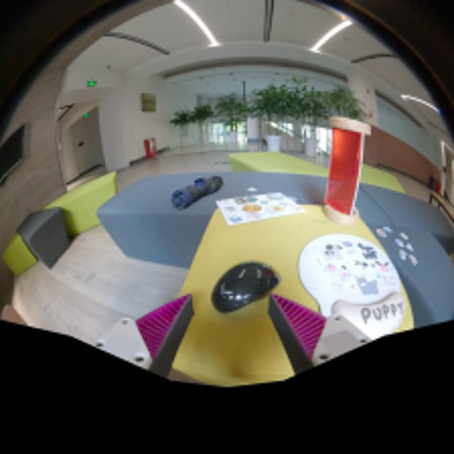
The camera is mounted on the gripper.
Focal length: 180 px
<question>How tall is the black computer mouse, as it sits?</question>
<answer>around 3.2 centimeters</answer>
